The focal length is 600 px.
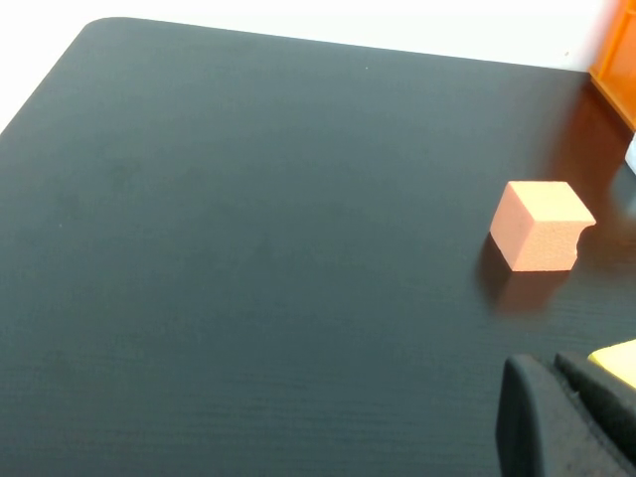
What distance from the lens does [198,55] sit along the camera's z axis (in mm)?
521

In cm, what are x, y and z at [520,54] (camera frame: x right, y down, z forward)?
(19.8, -18.5, 58.2)

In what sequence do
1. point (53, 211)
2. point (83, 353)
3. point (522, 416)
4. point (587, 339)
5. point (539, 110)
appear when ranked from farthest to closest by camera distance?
point (539, 110)
point (53, 211)
point (587, 339)
point (83, 353)
point (522, 416)

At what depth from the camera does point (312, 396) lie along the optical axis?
0.873ft

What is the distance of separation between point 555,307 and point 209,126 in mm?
261

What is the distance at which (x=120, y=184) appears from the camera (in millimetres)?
369

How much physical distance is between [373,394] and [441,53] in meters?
0.41

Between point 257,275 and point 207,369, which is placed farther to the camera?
point 257,275

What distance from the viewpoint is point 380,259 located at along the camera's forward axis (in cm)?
34.2

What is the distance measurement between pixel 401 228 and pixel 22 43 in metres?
0.41

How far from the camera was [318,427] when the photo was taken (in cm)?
25.5

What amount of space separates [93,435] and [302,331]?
0.10 meters

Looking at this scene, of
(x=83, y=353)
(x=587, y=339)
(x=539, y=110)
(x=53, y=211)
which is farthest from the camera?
(x=539, y=110)

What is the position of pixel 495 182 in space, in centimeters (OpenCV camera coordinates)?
(12.6, -4.5, 41.9)

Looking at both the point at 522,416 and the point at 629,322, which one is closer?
the point at 522,416

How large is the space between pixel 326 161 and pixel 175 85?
0.15 metres

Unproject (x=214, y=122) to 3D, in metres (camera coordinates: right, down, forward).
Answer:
(-0.073, -0.091, 0.439)

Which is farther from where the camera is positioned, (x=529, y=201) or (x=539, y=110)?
(x=539, y=110)

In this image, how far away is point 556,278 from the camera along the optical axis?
347 millimetres

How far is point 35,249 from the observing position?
318mm

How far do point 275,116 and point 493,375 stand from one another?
259mm

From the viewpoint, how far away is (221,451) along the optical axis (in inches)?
9.52

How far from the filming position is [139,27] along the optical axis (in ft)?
1.81
